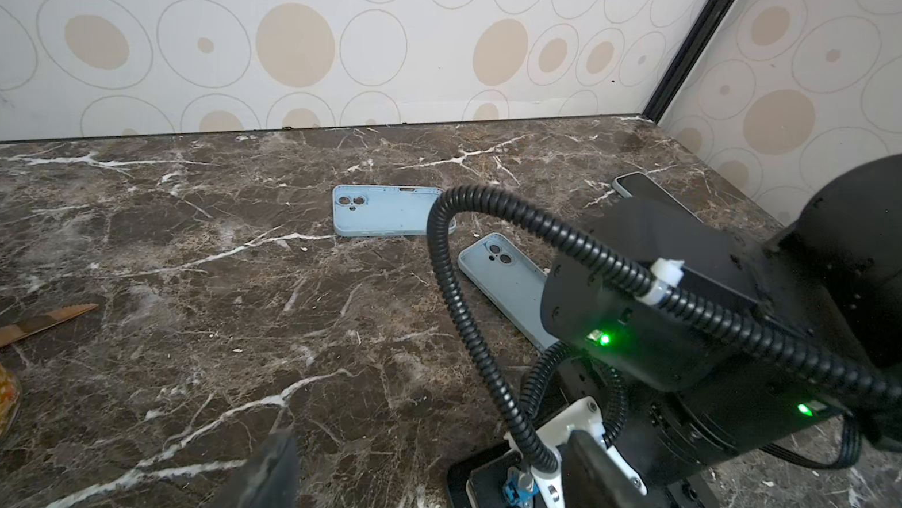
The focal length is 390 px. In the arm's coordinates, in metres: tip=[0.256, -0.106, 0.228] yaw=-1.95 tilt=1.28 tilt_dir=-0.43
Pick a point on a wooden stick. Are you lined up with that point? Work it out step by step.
Wooden stick: at (37, 325)
Spot straight below the gripper: below the picture
Error right in the picture ≈ -0.285 m
Error up in the picture ≈ 0.149 m
Picture right, in the arm's axes = (cos(yaw), sin(yaw)) = (cos(-1.95), sin(-1.95)) = (-0.370, -0.929)
Picture up, in the arm's axes = (-sin(yaw), cos(yaw)) = (0.929, -0.370)
Move = error right × picture right + error up × picture up = -0.285 × (-0.370, -0.929) + 0.149 × (0.929, -0.370) = (0.244, 0.210) m
New position = tip + move = (0.256, -0.106) + (0.244, 0.210) = (0.500, 0.104) m
Length of the move = √(0.244² + 0.210²) = 0.322 m
Lined up (within 0.02 m)? 0.322 ≥ 0.02, so no
